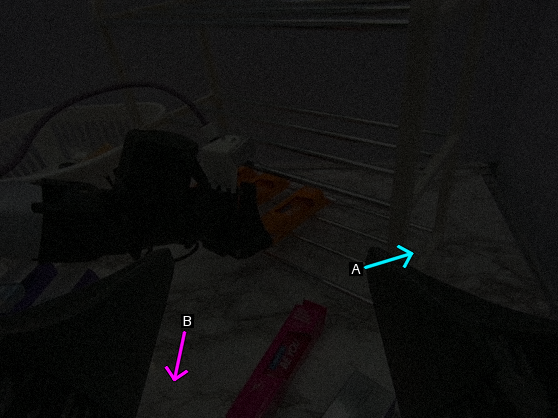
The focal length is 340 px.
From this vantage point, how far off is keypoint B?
41.9cm
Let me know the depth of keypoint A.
53.6cm
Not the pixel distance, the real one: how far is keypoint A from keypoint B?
38.2cm
